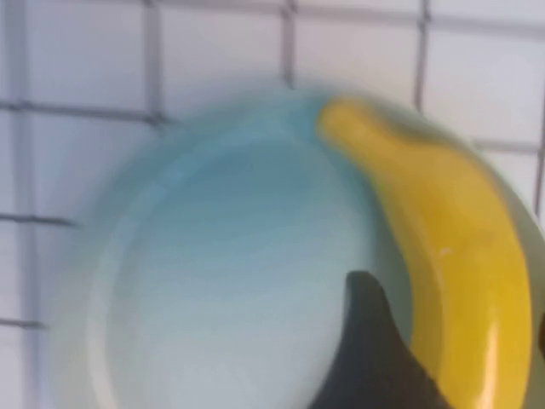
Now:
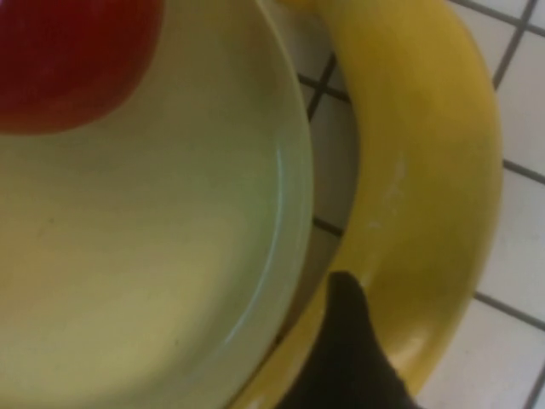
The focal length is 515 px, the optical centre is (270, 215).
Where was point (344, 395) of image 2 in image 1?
on the gripper
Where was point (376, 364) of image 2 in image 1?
on the gripper
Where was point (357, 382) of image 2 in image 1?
on the gripper
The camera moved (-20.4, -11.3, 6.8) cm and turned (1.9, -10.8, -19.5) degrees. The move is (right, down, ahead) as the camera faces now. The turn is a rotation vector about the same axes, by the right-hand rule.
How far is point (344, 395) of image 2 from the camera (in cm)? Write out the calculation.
Match in image 1: it moves with the camera, so can't triangulate
Depth ≈ 6.8 cm
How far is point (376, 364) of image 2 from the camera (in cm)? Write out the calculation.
Match in image 1: it moves with the camera, so can't triangulate
Depth ≈ 7.7 cm
